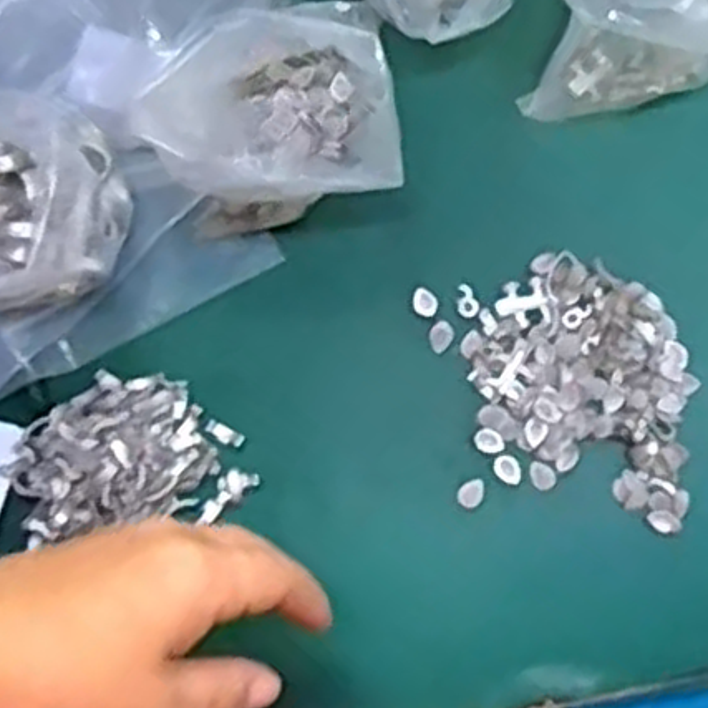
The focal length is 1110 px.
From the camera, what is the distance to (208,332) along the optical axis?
0.534 m

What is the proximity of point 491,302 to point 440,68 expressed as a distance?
11.9 cm

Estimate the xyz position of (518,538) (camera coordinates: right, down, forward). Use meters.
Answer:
(0.074, 0.082, 0.500)

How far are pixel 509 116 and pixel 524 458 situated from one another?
16.5 centimetres

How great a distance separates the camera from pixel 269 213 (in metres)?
0.526

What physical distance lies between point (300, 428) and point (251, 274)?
0.256 ft

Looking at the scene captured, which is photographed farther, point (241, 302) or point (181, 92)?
point (241, 302)

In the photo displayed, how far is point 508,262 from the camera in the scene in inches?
20.40

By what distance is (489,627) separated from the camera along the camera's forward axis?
495mm

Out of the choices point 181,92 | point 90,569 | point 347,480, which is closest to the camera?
point 90,569

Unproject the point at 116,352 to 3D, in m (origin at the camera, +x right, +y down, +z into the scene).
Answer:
(-0.111, -0.002, 0.540)

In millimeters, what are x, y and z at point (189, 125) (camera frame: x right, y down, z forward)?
(-69, -97, 476)

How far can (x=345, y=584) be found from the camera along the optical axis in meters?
0.504

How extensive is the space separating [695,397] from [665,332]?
3.2 cm

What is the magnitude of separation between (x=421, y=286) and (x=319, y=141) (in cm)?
8.2

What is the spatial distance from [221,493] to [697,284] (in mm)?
239

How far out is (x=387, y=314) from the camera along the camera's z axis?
521 mm

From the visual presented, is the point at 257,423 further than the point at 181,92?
Yes

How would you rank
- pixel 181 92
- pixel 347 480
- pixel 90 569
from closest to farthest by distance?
pixel 90 569 < pixel 181 92 < pixel 347 480

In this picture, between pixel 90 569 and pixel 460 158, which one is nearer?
pixel 90 569

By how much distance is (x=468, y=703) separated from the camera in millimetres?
490

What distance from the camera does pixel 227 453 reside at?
1.702 feet

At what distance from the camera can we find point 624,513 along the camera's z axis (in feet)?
1.621
